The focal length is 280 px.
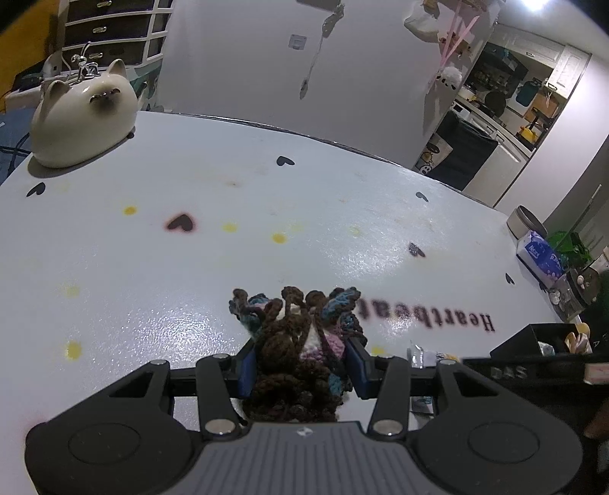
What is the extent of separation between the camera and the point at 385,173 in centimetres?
47.9

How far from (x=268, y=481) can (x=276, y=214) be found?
0.959ft

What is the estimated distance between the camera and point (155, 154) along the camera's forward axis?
0.319 meters

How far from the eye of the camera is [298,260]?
281 millimetres

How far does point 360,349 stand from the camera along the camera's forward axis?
0.393ft

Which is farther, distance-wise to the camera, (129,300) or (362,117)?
(362,117)

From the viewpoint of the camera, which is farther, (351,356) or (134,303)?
(134,303)

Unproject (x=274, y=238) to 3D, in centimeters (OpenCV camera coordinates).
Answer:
(-3.0, -4.0, 28.9)

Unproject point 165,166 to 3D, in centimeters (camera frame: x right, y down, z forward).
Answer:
(-17.4, -14.2, 30.9)

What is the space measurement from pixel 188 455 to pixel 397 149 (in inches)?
50.08

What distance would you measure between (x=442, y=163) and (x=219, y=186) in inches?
48.90

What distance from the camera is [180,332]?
0.652ft

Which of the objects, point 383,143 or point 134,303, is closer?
point 134,303

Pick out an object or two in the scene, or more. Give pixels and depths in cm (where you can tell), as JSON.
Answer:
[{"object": "blue tissue pack", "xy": [538, 259], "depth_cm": 45.3}, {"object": "round tin", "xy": [523, 225], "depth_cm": 52.3}, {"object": "cream cat-shaped ceramic holder", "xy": [82, 114]}, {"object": "white table", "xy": [190, 266], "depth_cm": 23.7}]

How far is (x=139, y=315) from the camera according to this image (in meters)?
0.194

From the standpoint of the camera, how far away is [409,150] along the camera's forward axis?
43.10 inches

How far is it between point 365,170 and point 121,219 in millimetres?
384

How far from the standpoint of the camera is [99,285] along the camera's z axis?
0.194 meters
